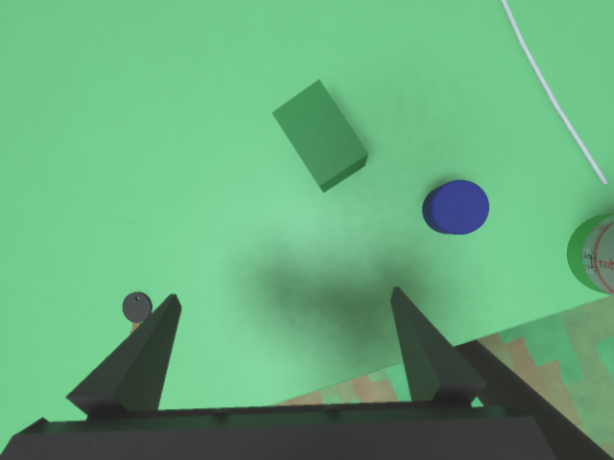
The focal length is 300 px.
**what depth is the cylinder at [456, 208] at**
About 0.205 m from the camera.

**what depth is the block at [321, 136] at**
About 0.205 m from the camera.

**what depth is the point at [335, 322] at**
About 0.245 m from the camera.

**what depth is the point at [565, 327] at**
About 0.844 m from the camera.

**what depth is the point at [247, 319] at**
About 0.255 m from the camera.

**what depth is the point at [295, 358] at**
About 0.250 m from the camera.

